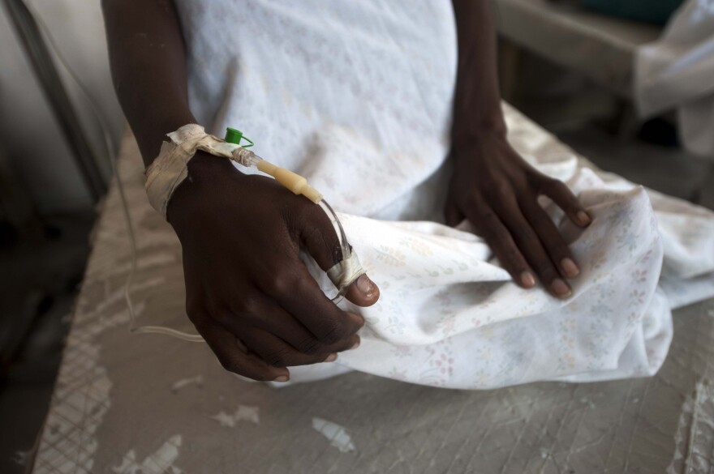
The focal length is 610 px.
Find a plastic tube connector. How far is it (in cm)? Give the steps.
Position in the image: (277, 170)
Opposite edges: (225, 131), (319, 201)
Size in pixels = √((319 − 225)² + (201 − 131)²) = 117 px
Physical size ≈ 6.0 cm
Depth = focal length × physical size ÷ size in pixels = 610 × 6.0 ÷ 117 = 31.3 cm
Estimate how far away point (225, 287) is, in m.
0.30
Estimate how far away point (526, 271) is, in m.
0.40
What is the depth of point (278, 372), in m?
0.34
